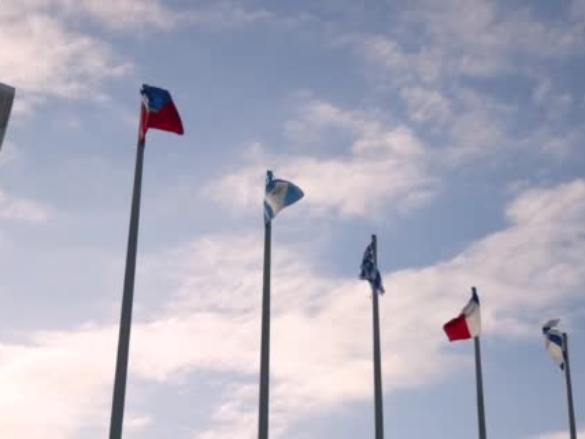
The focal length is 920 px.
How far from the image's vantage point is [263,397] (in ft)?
76.9

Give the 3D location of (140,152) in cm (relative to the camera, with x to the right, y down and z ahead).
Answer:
(-356, -156, 2151)

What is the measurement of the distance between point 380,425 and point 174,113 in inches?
509

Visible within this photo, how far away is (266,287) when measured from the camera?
25.1 metres

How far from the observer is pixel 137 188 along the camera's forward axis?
20837 mm

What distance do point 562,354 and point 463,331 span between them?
10088mm

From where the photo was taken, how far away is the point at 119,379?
1818 centimetres

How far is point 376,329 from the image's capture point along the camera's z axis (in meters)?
31.5

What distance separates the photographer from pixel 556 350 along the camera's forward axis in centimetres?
4413

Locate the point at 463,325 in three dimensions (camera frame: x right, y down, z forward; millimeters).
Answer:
(6850, 4248, 36642)

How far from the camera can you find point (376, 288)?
3254cm

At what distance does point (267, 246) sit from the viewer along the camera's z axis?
2594cm

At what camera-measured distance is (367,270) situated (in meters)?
32.9

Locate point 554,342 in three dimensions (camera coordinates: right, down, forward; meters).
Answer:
(12.62, 5.91, 44.13)
